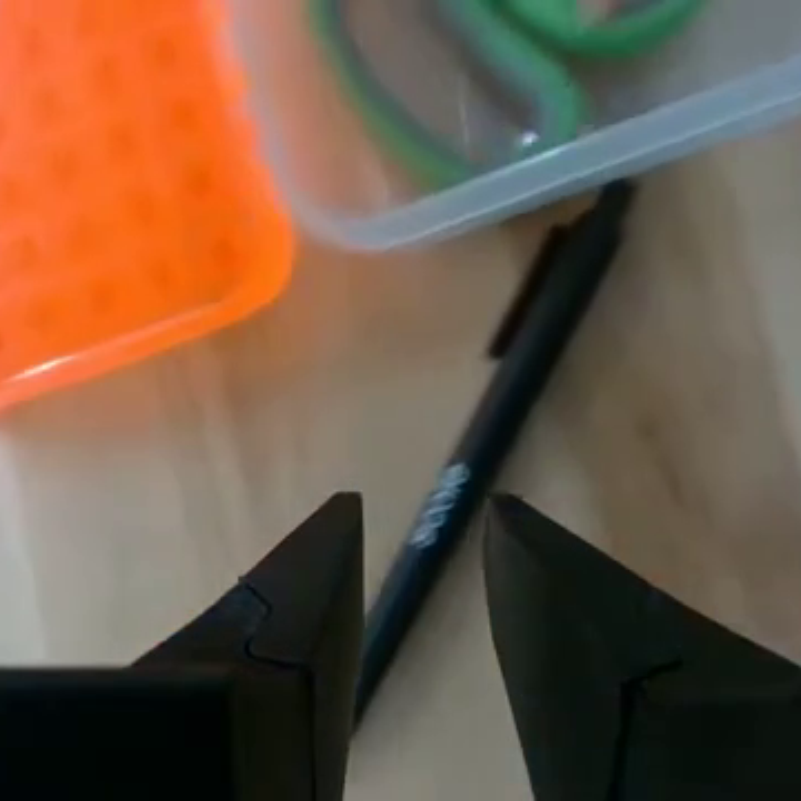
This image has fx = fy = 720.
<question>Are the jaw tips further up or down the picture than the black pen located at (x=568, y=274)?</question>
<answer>down</answer>
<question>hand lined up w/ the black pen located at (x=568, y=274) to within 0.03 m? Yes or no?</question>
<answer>no</answer>
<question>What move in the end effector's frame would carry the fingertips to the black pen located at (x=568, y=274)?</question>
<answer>right 0.029 m, then up 0.031 m, then forward 0.045 m</answer>
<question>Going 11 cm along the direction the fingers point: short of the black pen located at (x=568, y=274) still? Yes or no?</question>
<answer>no</answer>
